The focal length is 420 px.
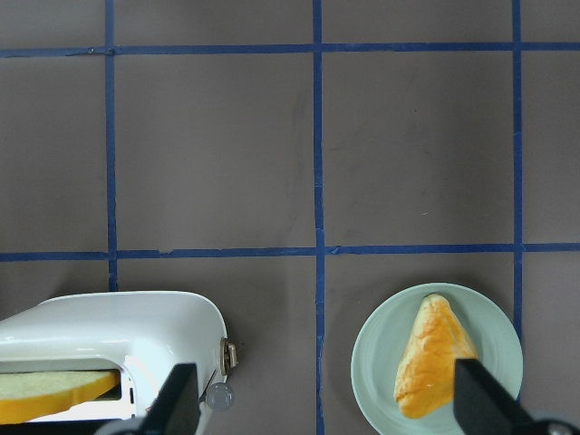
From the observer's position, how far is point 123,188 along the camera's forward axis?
1.614 feet

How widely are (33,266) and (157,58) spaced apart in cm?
28.5

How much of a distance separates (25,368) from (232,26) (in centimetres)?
40.3

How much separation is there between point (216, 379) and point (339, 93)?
34.2 centimetres

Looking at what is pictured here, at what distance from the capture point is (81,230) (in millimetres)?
493

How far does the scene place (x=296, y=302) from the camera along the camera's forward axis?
0.499m

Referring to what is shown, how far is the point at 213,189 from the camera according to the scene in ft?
1.620

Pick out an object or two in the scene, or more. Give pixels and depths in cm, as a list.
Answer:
- toaster (119, 325): 36.0 cm
- knob (217, 395): 35.7 cm

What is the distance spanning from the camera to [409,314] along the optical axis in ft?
1.624

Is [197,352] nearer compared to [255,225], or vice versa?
[197,352]

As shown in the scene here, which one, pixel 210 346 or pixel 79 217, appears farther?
pixel 79 217

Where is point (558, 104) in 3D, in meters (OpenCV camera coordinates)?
(0.314, -0.131, 0.497)

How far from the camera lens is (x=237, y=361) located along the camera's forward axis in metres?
0.500

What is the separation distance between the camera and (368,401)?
0.488 meters

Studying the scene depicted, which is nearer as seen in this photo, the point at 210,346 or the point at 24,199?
the point at 210,346

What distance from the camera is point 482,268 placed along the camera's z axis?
1.644 feet

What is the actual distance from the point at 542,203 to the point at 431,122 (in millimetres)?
165

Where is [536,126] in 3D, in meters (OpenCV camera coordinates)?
(0.286, -0.105, 0.497)
